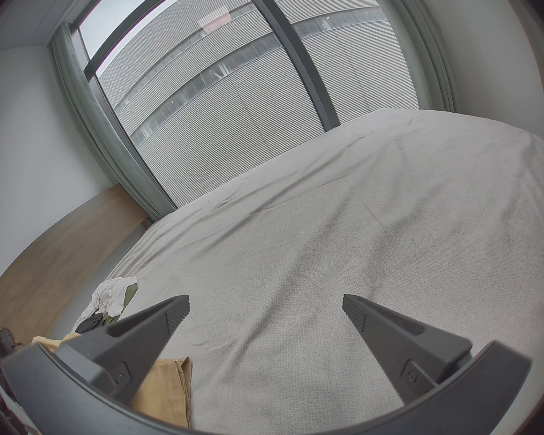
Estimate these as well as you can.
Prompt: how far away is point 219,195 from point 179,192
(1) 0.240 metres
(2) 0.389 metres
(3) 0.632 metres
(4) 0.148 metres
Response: 3

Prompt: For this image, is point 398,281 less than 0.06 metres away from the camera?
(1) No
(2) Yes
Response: 1

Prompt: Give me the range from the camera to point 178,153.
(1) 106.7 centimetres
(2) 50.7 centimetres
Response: 1

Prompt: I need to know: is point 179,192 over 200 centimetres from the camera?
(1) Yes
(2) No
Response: 2

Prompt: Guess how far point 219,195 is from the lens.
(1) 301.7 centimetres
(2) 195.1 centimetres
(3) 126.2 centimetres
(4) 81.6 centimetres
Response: 4

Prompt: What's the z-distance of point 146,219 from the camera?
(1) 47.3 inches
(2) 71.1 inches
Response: 1

